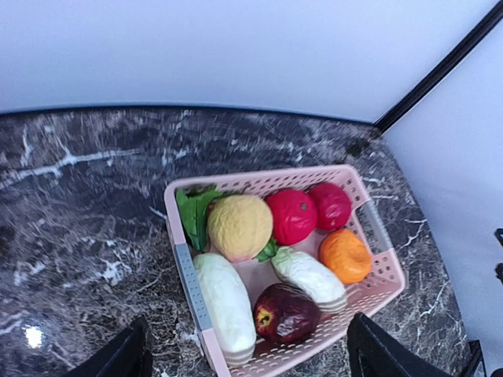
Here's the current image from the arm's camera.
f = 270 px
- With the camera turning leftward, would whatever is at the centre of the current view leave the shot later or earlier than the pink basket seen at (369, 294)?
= later
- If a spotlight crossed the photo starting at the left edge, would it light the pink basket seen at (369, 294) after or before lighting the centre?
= after
